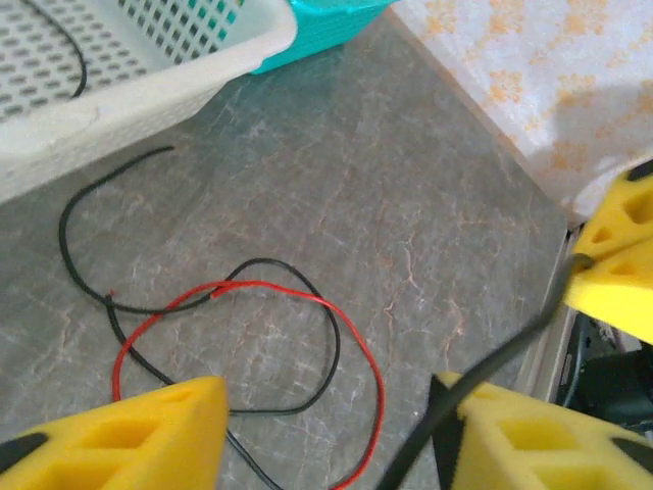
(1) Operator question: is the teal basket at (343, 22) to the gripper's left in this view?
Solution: No
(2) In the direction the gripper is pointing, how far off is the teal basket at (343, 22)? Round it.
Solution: The teal basket at (343, 22): 37 cm.
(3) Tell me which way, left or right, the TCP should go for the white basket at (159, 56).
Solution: Left, judging by the image.
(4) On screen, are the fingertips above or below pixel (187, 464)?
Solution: In the picture, the fingertips are above pixel (187, 464).
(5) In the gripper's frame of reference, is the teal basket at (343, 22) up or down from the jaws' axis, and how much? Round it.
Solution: The up/down move of the end effector in its own frame that lines it up with the teal basket at (343, 22) is 10 cm up.
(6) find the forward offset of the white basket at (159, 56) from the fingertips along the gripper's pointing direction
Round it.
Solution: The white basket at (159, 56): 28 cm.
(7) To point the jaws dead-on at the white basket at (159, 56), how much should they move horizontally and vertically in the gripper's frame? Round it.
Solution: Go 13 cm to the left and 7 cm up.
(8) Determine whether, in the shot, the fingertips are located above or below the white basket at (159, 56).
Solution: In the shot, the fingertips are below the white basket at (159, 56).
